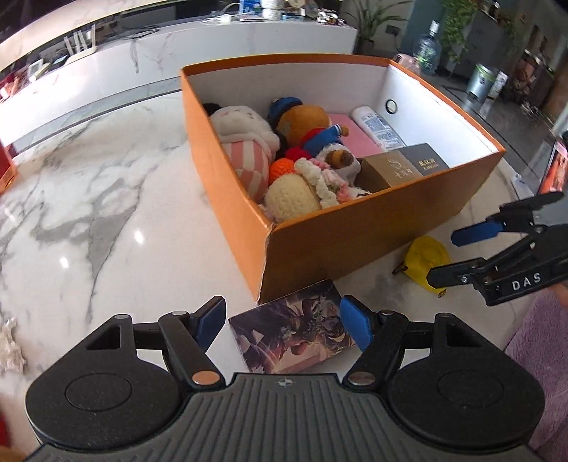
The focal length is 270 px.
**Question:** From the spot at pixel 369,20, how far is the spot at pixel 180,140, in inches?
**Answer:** About 77.1 in apart.

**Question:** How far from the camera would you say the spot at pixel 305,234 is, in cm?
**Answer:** Approximately 12.9 cm.

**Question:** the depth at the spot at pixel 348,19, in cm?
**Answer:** Around 143.8 cm.

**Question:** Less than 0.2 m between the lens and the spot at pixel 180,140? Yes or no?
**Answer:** No

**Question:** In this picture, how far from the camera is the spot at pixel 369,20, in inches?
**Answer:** Depth: 54.5 in.

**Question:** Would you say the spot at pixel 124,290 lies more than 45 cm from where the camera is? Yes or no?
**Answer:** No

